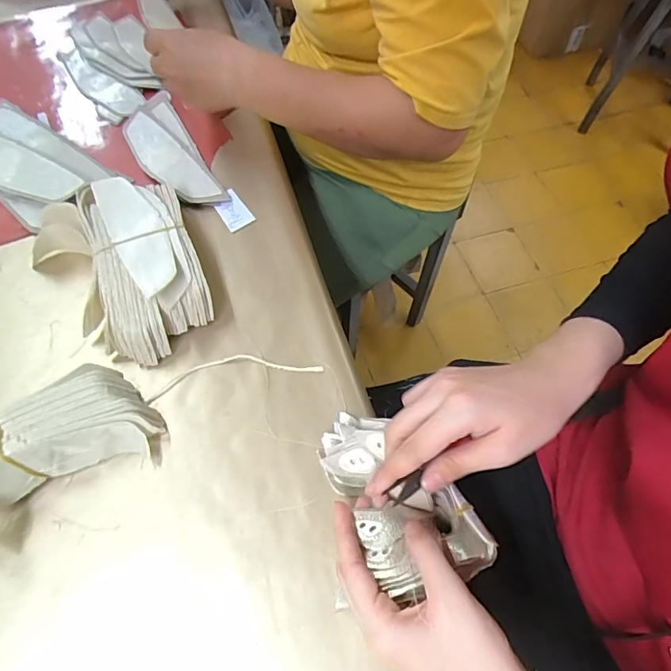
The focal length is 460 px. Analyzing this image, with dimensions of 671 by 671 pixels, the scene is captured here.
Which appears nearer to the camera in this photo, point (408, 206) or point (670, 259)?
point (670, 259)

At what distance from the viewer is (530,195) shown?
1.489 meters

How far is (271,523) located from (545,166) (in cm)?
158.5

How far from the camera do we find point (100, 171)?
47.9 centimetres

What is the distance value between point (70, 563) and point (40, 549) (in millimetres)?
23

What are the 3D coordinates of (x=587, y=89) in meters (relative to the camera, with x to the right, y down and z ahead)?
(0.962, -0.940, 1.746)

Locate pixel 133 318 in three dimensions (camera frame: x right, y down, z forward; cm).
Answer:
(-16.3, -1.4, 37.0)

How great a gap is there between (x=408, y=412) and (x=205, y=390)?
0.564ft

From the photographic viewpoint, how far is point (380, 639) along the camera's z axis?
256mm

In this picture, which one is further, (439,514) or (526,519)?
(526,519)

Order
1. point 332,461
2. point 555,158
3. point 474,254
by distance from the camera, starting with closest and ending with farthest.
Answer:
1. point 332,461
2. point 474,254
3. point 555,158

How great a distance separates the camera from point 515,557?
395 millimetres

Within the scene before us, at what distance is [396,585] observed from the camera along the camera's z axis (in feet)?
0.935

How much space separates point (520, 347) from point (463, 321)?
0.163 metres

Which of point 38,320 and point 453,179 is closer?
point 38,320

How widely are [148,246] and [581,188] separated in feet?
5.009

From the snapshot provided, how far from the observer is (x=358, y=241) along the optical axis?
0.631m

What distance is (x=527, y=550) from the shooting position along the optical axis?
1.302ft

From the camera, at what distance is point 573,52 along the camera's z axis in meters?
1.785

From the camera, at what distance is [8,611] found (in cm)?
30.3

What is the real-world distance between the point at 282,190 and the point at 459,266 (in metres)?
0.946

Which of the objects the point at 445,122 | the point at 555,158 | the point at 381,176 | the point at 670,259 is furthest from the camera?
the point at 555,158

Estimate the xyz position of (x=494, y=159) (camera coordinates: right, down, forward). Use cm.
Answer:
(53.8, -59.4, 154.5)
